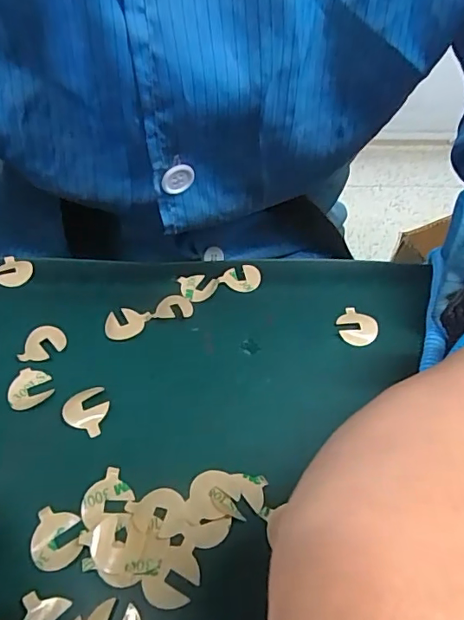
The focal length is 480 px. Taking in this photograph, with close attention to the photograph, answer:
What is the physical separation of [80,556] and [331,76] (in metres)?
0.248

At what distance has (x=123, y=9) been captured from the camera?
20.2cm

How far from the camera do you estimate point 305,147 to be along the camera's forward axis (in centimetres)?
29.0

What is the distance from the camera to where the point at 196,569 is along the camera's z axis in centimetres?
15.2

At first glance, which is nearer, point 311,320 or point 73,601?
point 73,601

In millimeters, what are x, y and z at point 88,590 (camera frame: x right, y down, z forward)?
(-44, 86, 148)

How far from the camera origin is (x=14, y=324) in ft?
0.697

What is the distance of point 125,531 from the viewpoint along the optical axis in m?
0.159

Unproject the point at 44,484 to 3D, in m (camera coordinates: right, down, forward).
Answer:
(-0.065, 0.061, 0.168)

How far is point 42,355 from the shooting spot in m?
0.203

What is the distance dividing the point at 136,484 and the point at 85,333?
0.072 meters

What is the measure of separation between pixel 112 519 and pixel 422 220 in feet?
4.354

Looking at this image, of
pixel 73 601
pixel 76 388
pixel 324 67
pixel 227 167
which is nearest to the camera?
pixel 73 601

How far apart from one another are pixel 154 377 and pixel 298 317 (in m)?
0.070

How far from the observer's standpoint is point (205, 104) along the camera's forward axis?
235mm

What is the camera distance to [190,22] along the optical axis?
212mm

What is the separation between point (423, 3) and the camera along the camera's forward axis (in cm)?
23.5

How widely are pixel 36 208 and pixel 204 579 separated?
292 mm

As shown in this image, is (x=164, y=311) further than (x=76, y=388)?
Yes

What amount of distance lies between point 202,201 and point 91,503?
7.68 inches

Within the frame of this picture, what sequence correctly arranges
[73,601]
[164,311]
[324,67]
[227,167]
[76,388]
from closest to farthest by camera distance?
[73,601], [76,388], [164,311], [324,67], [227,167]

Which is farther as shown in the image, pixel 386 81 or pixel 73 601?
pixel 386 81

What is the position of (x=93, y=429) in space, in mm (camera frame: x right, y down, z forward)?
(-52, 45, 182)
